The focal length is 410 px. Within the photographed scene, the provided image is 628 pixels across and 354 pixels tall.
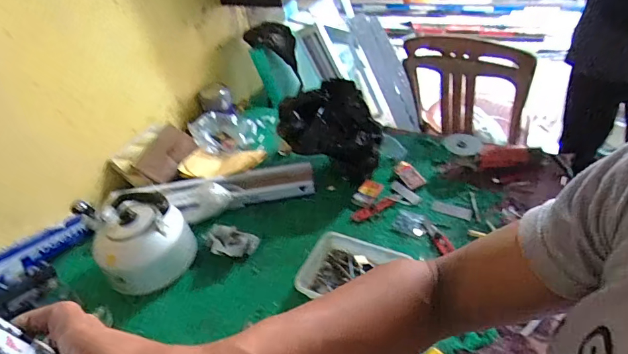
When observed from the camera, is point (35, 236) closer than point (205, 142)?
Yes

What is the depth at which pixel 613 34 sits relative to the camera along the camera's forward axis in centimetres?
125.7

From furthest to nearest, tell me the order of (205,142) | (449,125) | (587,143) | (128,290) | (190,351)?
1. (449,125)
2. (587,143)
3. (205,142)
4. (128,290)
5. (190,351)

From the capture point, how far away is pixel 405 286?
0.361 m

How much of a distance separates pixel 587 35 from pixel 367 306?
1384 millimetres

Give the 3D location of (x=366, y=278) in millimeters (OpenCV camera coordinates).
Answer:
(47, 92, 374)

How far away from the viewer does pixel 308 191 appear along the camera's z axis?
116.8cm

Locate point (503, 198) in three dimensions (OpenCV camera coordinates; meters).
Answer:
(0.491, 0.056, 1.059)

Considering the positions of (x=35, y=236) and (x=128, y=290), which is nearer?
(x=128, y=290)

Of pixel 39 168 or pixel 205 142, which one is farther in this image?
pixel 205 142

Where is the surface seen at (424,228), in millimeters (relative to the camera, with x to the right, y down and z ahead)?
(273, 126, 1008)

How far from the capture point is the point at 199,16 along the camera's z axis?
1485 mm

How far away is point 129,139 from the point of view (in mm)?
1281

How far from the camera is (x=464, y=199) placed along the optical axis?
1066 mm

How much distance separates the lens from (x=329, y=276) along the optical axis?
0.929m

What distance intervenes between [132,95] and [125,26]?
0.670ft

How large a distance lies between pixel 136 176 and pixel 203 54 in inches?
21.69

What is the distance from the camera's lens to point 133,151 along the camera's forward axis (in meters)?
1.277

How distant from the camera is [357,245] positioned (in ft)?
3.108

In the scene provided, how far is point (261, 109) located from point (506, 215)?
3.063 feet

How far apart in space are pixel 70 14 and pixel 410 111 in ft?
5.207

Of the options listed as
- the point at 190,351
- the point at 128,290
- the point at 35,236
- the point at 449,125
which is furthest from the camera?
the point at 449,125

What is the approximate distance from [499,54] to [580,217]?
1.179 metres
